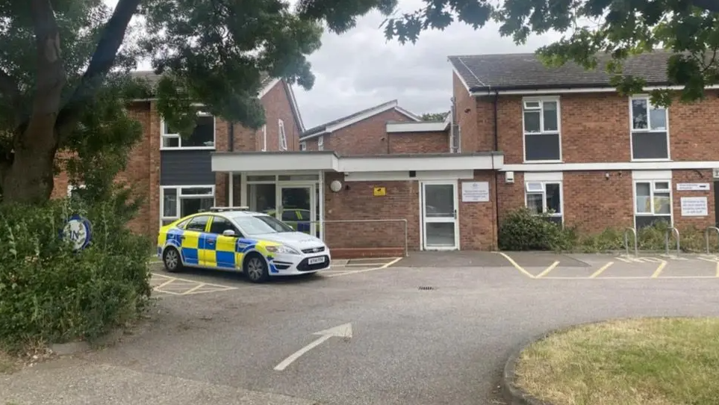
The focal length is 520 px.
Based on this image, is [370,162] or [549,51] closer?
[549,51]

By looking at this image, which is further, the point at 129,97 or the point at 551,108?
the point at 551,108

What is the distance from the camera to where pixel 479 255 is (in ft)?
47.3

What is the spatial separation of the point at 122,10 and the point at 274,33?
8.06 feet

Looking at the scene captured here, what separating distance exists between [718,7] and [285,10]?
6.51 metres

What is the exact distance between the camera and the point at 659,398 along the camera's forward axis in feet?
12.5

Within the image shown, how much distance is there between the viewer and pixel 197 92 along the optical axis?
9336mm

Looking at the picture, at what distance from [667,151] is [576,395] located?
16.2 meters

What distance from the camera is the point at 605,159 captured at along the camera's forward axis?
17.2 meters

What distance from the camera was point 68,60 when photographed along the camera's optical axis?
26.6 feet

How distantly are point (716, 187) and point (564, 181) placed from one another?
5070mm

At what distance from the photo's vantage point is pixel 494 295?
28.6ft

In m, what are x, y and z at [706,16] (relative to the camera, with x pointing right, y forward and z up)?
(3.45, 5.15, 1.85)

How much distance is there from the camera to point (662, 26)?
5.70 metres

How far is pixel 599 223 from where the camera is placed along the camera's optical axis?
1702 cm

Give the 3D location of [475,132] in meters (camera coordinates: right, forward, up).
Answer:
(4.09, 18.19, 2.45)

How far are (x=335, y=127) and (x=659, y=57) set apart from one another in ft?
53.5

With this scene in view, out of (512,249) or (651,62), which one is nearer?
(512,249)

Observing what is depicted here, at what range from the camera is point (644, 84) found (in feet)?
20.3

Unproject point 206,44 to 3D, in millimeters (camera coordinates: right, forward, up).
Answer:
(-2642, 8945, 2726)

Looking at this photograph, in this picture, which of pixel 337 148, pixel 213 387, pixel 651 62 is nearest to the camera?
pixel 213 387

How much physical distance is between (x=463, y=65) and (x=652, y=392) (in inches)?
748

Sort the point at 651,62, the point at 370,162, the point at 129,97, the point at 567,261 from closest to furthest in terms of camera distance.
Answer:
the point at 129,97
the point at 567,261
the point at 370,162
the point at 651,62
